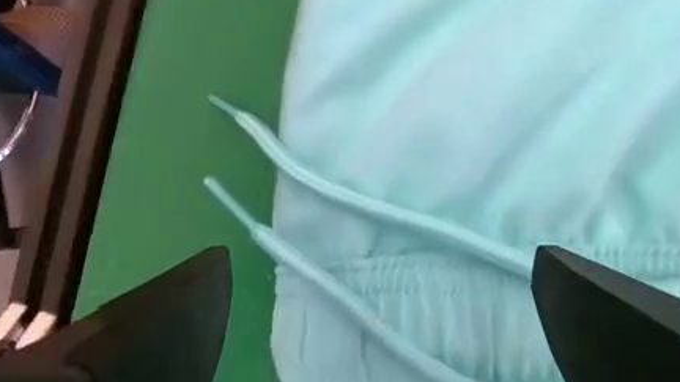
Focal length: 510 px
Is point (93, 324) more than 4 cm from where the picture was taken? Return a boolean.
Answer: True
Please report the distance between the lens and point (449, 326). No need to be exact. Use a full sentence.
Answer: The estimated depth of point (449, 326) from the camera is 17 cm.
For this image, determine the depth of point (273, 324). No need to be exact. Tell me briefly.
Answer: In camera coordinates, point (273, 324) has a depth of 17 cm.
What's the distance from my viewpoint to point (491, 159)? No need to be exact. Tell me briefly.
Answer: Point (491, 159) has a depth from the camera of 17 cm.
